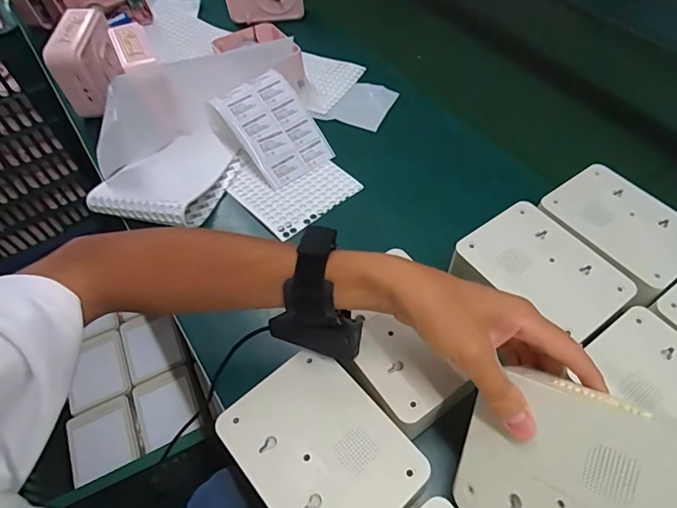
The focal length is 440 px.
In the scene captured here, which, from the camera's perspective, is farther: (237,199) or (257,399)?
(237,199)

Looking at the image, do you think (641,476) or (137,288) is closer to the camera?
(641,476)

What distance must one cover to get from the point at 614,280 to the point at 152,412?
0.748 metres

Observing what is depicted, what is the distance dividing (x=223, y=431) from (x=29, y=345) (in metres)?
0.140

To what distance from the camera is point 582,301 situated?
0.373 meters

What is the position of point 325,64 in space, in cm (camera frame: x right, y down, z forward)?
(-1.7, -29.1, 69.3)

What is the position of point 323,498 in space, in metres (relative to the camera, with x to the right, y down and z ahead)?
(-0.009, 0.171, 0.303)

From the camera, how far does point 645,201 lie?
1.409 feet

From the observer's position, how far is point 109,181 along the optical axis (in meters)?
0.539

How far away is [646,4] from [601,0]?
0.227 feet

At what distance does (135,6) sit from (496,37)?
590 mm

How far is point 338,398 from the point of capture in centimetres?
34.1

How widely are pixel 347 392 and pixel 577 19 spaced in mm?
741

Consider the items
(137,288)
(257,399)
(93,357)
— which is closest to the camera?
(137,288)

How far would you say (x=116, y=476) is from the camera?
67.3 centimetres

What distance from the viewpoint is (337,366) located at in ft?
1.160

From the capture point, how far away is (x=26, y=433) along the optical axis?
11.18 inches

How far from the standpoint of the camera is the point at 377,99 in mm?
614

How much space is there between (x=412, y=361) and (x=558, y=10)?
0.670m

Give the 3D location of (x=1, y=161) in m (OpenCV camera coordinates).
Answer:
(-0.570, -0.156, 0.805)

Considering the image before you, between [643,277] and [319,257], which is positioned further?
[643,277]

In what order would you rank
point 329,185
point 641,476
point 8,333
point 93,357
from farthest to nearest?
point 93,357 > point 329,185 > point 8,333 > point 641,476

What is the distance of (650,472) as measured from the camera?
0.219 meters
